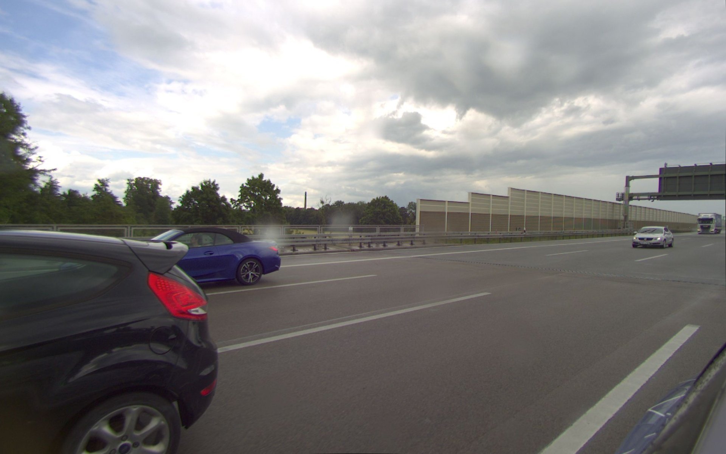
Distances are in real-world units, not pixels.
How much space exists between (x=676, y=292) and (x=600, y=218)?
64.2 meters

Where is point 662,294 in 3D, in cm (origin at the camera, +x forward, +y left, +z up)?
(801, -650, -147)

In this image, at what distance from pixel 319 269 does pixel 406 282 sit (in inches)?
135

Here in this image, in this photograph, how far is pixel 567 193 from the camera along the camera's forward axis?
53620 mm

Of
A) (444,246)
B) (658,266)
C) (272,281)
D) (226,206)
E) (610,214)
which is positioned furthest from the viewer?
(610,214)

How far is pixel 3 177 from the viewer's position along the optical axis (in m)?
27.2

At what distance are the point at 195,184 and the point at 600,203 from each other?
6328cm

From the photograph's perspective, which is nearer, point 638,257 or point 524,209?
point 638,257

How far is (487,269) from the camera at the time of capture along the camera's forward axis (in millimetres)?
12205

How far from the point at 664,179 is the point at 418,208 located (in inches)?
2260

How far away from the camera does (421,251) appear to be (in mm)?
19663

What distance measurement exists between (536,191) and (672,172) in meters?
34.4

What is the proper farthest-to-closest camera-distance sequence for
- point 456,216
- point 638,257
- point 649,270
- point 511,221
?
1. point 511,221
2. point 456,216
3. point 638,257
4. point 649,270

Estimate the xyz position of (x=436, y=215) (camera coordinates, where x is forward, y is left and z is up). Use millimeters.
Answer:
(34155, -7139, 609)

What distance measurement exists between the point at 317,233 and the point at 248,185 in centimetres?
3481

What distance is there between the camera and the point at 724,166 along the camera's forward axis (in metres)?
59.0

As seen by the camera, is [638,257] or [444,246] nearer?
[638,257]

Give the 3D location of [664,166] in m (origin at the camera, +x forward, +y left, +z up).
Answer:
(64.57, -52.79, 9.26)

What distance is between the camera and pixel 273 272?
9.81 m

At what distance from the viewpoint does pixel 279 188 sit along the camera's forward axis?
54390 mm

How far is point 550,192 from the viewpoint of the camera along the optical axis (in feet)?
164

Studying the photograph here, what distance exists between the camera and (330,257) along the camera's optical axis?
15.9 metres

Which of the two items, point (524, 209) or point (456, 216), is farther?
point (524, 209)
